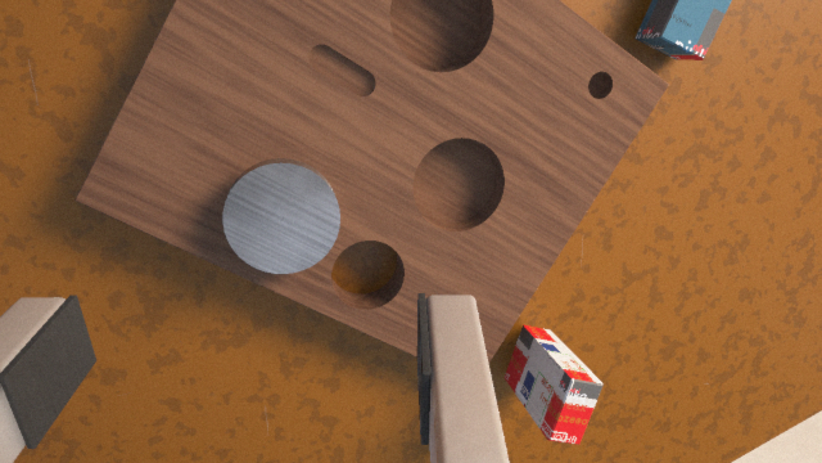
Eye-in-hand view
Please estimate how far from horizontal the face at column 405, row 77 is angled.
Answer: 0°
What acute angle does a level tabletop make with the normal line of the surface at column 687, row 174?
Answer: 90°
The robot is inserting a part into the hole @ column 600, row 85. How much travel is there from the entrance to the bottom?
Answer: 0.008 m
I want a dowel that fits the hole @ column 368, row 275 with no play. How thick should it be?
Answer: 0.036 m
